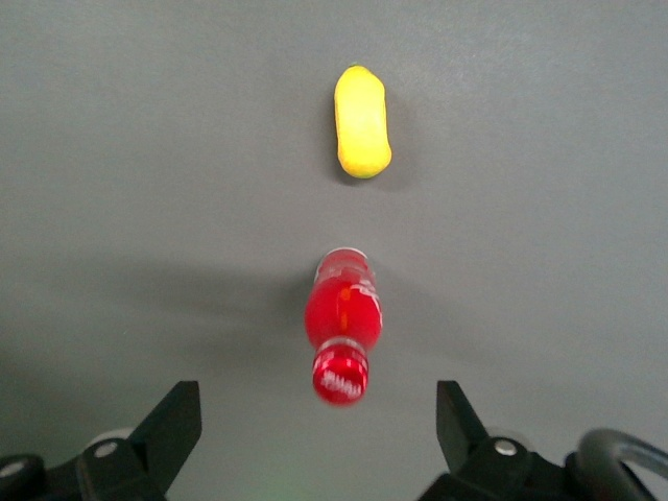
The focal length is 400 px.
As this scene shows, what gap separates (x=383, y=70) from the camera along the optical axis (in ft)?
1.08

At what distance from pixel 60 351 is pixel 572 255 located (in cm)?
48.9

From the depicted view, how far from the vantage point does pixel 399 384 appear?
1.282ft

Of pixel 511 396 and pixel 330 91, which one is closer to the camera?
pixel 330 91

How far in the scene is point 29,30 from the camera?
0.32 metres

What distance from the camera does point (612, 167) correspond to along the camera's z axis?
34.8 cm

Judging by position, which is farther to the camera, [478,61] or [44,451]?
[44,451]

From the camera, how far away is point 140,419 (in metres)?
0.40

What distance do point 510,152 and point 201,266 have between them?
290 millimetres

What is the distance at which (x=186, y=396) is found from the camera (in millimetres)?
128

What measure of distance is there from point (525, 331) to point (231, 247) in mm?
286

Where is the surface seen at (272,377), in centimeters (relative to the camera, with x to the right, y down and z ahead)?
(-6.4, 12.2, 38.8)

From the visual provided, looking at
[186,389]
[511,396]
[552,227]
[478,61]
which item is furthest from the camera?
[511,396]

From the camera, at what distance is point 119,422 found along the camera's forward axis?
398 mm

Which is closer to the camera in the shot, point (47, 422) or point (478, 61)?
point (478, 61)

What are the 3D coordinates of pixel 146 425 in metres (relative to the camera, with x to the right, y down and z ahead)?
(-0.053, 0.048, 0.109)

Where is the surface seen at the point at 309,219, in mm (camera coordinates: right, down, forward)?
(-26, -28, 356)

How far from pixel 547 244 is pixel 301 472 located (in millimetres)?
330

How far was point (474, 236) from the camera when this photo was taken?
36.0 centimetres

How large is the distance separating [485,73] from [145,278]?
34.6 cm

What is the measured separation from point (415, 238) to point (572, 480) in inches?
10.99

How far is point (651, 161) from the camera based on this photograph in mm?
347

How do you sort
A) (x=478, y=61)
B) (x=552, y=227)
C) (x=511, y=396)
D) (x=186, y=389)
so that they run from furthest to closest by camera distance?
(x=511, y=396), (x=552, y=227), (x=478, y=61), (x=186, y=389)
